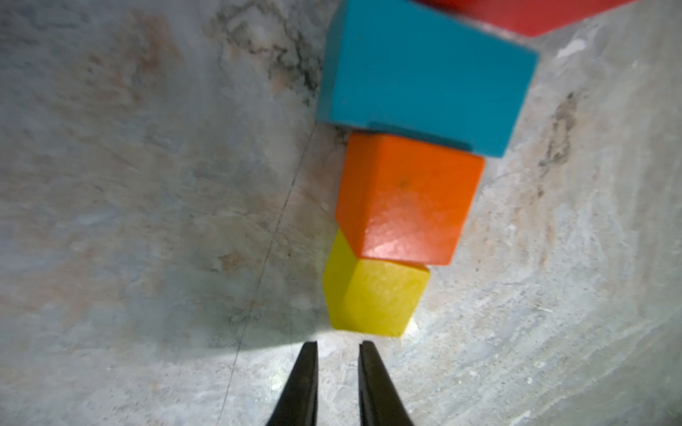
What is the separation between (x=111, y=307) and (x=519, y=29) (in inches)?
6.33

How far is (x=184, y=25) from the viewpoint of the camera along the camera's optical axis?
6.2 centimetres

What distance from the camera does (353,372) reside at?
0.116 meters

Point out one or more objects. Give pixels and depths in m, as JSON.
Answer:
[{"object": "yellow cube", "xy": [377, 295], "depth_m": 0.070}]

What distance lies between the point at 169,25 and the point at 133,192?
0.045 metres

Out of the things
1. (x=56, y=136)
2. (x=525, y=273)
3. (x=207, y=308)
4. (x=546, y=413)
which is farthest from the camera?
(x=546, y=413)

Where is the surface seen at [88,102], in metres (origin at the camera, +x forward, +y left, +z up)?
(0.064, 0.066, 0.029)

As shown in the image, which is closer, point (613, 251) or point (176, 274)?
point (176, 274)

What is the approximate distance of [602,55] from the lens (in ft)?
0.287

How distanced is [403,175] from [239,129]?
50mm

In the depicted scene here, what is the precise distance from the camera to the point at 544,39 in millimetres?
81

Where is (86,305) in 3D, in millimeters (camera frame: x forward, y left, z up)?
(81, 85, -28)

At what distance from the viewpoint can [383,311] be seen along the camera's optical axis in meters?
0.073

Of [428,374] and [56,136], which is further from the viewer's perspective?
[428,374]

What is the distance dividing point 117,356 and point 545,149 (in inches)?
7.16

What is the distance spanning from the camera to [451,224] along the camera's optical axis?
2.48 inches

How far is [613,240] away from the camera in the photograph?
12.1 cm

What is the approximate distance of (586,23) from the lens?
0.083 m
